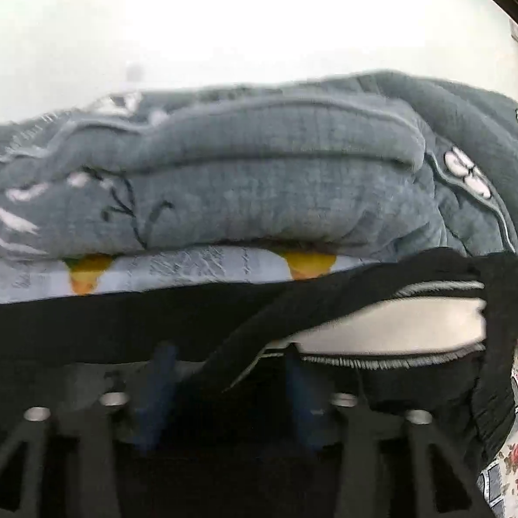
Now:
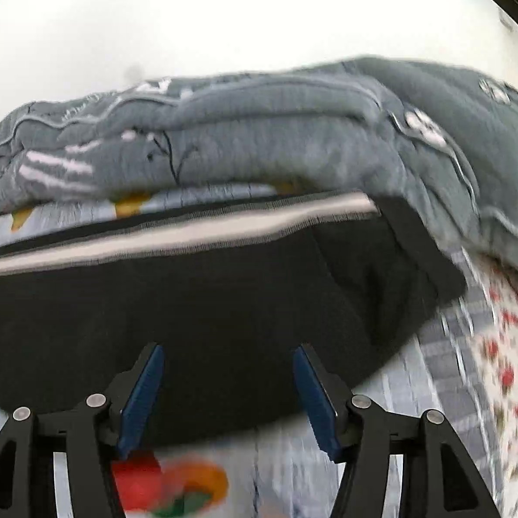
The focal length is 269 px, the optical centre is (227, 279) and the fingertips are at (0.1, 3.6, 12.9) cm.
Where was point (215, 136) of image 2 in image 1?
[198, 185]
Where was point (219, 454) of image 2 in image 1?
out of view
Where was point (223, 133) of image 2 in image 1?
[210, 181]
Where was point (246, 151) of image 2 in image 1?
[244, 208]
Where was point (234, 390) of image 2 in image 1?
out of view
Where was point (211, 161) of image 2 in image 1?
[192, 221]
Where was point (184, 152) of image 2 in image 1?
[152, 208]
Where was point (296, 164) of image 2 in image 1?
[313, 228]
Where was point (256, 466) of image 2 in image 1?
out of view
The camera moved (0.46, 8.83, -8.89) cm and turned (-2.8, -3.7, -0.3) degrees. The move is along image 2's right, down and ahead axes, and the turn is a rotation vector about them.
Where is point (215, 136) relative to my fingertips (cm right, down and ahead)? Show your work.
Match in image 1: (198, 185)
Lens distortion: too large to triangulate
Depth by eye: about 29.5 cm
Right of the camera: about -1.5 cm
Down from the camera: about -17.5 cm
Offset = (right, down, depth) - fingertips = (-1.5, -17.5, 29.5) - (0.1, 3.6, 12.9) = (-1.6, -21.1, 16.6) cm
Is that point where the fingertips would close? no
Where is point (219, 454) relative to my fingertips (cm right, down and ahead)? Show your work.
Match in image 1: out of view, so can't triangulate
Depth by eye: about 14.3 cm
Right of the camera: about -0.5 cm
Down from the camera: about 11.0 cm
Offset = (right, down, depth) - fingertips = (-0.5, 11.0, 14.3) - (0.1, 3.6, 12.9) = (-0.6, 7.4, 1.4) cm
Is that point where the fingertips would close? no
